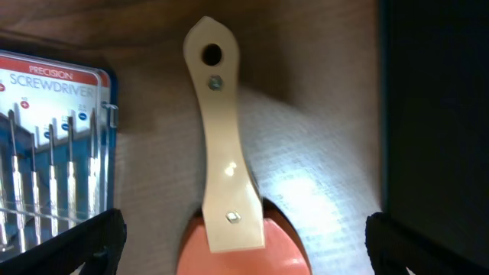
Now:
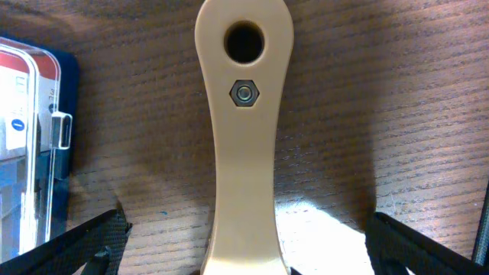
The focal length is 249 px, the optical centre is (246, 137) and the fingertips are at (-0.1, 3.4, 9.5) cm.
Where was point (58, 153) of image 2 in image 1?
[111, 130]
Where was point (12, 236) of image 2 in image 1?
[84, 187]
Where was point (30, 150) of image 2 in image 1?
[92, 132]
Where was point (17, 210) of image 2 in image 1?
[86, 170]
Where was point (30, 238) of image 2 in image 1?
[95, 188]
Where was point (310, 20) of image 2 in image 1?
[249, 38]
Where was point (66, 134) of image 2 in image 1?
[115, 118]
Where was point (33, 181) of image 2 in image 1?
[95, 150]
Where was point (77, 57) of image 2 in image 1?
[117, 72]
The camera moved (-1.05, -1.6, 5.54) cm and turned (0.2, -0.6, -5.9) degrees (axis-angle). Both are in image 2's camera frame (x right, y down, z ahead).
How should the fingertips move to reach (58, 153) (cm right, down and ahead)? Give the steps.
Match in image 1: (111, 130)
Lens distortion: small
Corrected for the turn = (111, 130) rotated by (-0.2, 0.6, 5.9) degrees = (116, 117)
Parallax in x = 116 - 58 = 58 px
Pixels from centre = 116 - 246 = -130 px
Depth = (focal length × move right - pixels from centre × move ahead) / parallax = (249 × (-1.05) - (-130) × 5.54) / 58 = (-261.45 - (-720.2)) / 58 = 458.75 / 58 = 7.9 cm
Right of the camera = (x - centre x) × depth / focal length = (58 - 246) × 7.9 / 249 = -6.0 cm
Down from the camera = (y - centre y) × depth / focal length = (153 - 137) × 7.9 / 249 = 0.5 cm
Offset = (right, down, depth) - fingertips = (-6.0, 0.5, 7.9) - (-0.1, 3.4, 9.5) = (-5.9, -2.9, -1.6) cm
Between the fingers? no
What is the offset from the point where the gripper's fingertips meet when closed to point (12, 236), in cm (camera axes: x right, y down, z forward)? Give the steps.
Match in image 1: (84, 187)
Lens distortion: small
Corrected for the turn = (84, 187) rotated by (-0.2, 0.6, 5.9) degrees = (83, 171)
Parallax in x = 83 - 12 = 71 px
Pixels from centre = 83 - 246 = -163 px
Depth = (focal length × move right - pixels from centre × move ahead) / parallax = (249 × (-1.05) - (-163) × 5.54) / 71 = (-261.45 - (-903.02)) / 71 = 641.57 / 71 = 9.0 cm
Right of the camera = (x - centre x) × depth / focal length = (12 - 246) × 9.0 / 249 = -8.5 cm
Down from the camera = (y - centre y) × depth / focal length = (236 - 137) × 9.0 / 249 = 3.6 cm
Offset = (right, down, depth) - fingertips = (-8.5, 3.6, 9.0) - (-0.1, 3.4, 9.5) = (-8.4, 0.2, -0.5) cm
Between the fingers? no
